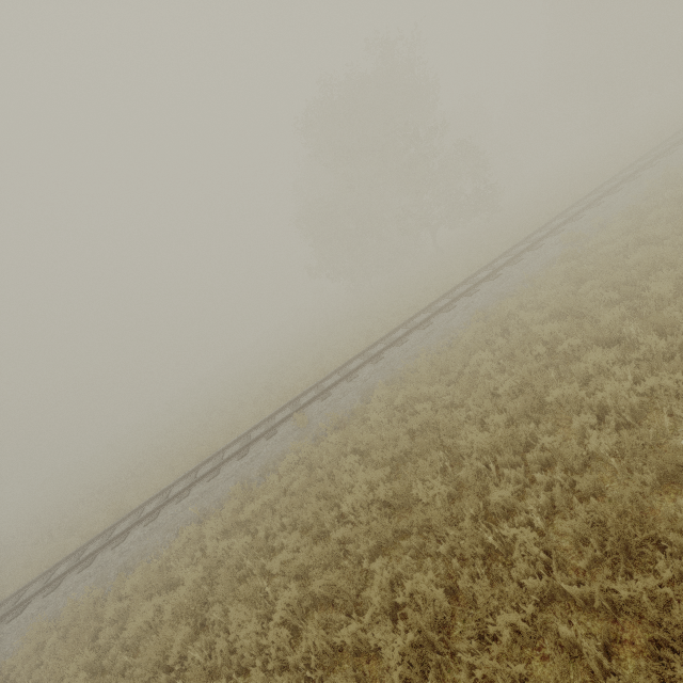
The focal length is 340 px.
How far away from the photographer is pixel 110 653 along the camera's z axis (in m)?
7.24

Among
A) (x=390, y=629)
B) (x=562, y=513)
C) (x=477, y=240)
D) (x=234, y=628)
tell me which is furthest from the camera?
(x=477, y=240)

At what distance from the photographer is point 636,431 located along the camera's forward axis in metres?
4.84

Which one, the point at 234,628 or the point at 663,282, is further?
the point at 663,282

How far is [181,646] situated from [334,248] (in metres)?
32.6

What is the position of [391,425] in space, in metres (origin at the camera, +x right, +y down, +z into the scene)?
(1.42, 2.39, 9.74)

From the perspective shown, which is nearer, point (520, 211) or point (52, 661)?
point (52, 661)

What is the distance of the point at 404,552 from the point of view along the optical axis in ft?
18.7

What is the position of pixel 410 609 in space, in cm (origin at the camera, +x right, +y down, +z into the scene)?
(83, 325, 414)

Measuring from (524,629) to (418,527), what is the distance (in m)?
2.13

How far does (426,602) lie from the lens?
14.9 feet

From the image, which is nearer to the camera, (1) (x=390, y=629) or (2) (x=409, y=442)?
(1) (x=390, y=629)

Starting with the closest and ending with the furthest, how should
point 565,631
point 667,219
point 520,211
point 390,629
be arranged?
point 565,631 → point 390,629 → point 667,219 → point 520,211

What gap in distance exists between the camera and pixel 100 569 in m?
11.0

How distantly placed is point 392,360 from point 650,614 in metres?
9.88

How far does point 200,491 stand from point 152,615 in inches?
182

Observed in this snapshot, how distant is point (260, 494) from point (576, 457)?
744 cm

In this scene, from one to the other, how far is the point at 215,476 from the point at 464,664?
10.3 meters

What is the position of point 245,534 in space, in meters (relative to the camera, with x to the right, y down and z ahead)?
(-2.39, 4.83, 8.56)

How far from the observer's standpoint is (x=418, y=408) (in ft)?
28.8

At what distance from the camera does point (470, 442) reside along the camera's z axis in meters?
6.43

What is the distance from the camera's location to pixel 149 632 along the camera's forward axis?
7.25 m
